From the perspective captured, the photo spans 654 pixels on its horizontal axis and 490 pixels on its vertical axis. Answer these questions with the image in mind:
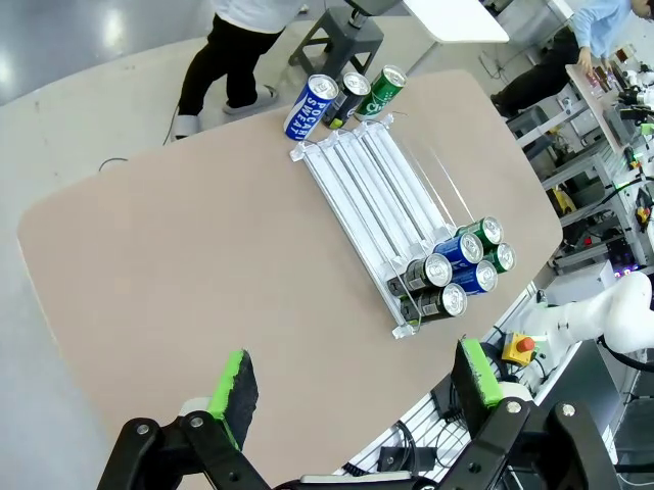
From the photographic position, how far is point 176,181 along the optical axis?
0.547m

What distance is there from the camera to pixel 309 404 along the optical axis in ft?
1.770

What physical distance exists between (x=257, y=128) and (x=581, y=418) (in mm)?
640

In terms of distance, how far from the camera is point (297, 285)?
58.5 cm

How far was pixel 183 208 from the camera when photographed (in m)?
0.541

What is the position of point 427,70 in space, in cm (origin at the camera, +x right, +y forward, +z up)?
(73.4, 240.2, 129.2)

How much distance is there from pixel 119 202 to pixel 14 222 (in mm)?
1090

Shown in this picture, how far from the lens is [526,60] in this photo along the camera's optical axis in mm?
3306

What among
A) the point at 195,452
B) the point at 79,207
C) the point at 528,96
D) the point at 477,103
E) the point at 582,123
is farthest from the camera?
the point at 582,123

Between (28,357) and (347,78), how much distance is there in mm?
1383

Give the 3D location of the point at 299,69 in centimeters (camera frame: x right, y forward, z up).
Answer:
(-14.4, 186.5, 98.3)

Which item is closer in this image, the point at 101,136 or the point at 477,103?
the point at 477,103

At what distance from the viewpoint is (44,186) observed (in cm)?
118.1

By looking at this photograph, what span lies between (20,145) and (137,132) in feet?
1.836

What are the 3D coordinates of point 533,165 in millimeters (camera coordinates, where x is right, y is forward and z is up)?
(1632, 2549, 656)

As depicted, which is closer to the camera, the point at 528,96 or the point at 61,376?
the point at 61,376

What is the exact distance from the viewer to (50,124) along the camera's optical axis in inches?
48.85

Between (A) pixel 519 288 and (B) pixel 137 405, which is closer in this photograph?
(B) pixel 137 405

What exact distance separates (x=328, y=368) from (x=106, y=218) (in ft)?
1.360

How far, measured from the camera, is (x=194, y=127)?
141.0cm

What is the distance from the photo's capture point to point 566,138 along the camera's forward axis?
2.822 meters

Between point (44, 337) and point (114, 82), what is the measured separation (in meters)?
1.165

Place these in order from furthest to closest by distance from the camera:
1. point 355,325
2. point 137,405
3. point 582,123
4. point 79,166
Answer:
point 582,123 > point 79,166 > point 355,325 > point 137,405
